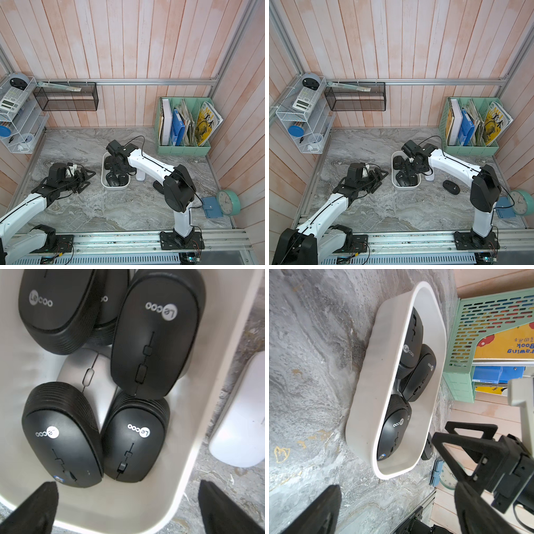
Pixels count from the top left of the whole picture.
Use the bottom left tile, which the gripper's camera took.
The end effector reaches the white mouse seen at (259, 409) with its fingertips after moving 4.6 inches to the right, 0.1 inches up and 2.9 inches forward.
